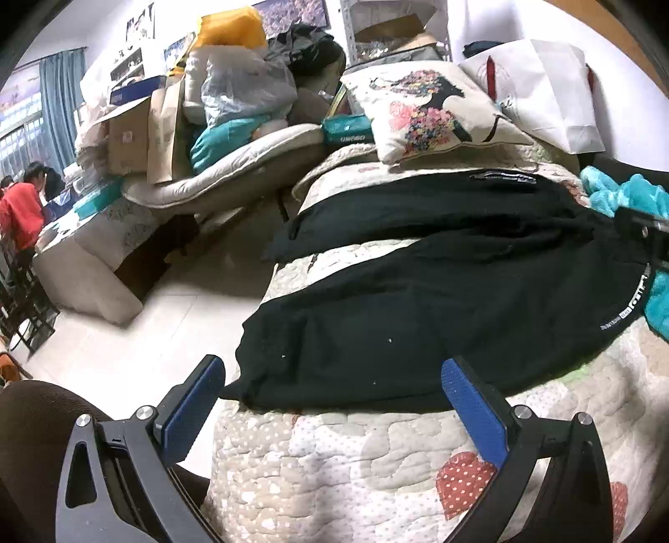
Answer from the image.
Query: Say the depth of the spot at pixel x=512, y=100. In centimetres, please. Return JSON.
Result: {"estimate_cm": 45.1}
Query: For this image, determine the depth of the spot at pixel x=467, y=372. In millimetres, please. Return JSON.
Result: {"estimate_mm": 88}
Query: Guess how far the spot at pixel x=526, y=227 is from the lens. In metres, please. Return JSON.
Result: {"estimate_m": 0.243}
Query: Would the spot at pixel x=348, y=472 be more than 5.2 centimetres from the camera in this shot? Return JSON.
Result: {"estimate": true}
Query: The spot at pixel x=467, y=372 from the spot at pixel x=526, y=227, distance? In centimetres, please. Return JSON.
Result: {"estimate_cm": 25.9}
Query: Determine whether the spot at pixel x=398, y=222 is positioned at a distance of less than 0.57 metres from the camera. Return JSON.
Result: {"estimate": true}
